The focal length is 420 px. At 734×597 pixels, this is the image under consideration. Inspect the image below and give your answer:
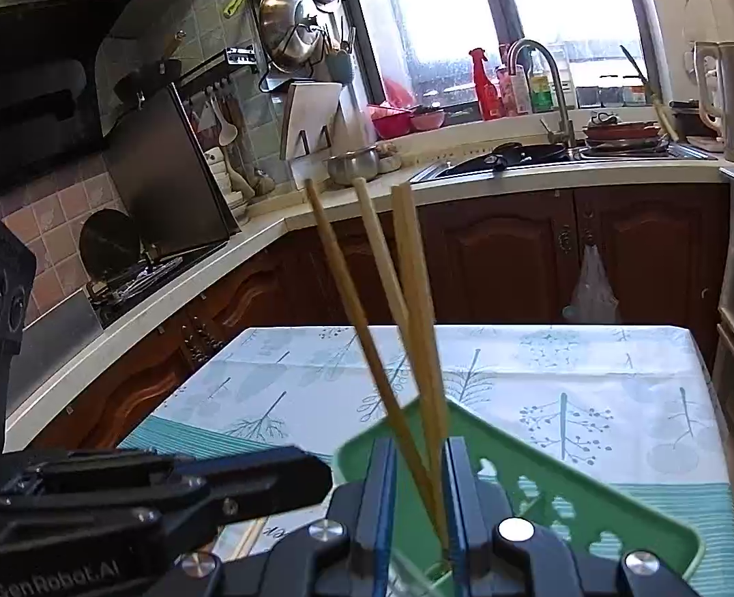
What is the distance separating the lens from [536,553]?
0.205 feet

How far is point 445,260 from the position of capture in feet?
3.10

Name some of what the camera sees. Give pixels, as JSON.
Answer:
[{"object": "green perforated utensil holder", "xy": [559, 505]}]

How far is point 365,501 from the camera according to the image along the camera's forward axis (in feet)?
0.28

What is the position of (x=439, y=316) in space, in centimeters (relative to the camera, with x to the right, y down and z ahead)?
(17.6, 4.4, 100.4)

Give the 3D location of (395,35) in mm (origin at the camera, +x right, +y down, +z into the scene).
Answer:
(81, -1057, 1436)

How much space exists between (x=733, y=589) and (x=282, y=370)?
1.686 feet

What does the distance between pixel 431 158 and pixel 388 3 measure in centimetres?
74.0

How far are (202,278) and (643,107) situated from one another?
1409mm

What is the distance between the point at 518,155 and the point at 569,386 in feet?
2.81

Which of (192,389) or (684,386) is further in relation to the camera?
(192,389)

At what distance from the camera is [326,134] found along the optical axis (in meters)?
1.27

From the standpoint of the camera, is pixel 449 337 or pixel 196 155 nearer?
pixel 449 337

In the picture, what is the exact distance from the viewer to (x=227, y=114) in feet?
3.73

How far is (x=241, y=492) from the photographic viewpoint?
11.7cm

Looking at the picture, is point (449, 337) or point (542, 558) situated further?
point (449, 337)

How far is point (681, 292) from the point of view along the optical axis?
761 millimetres

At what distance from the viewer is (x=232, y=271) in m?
0.87
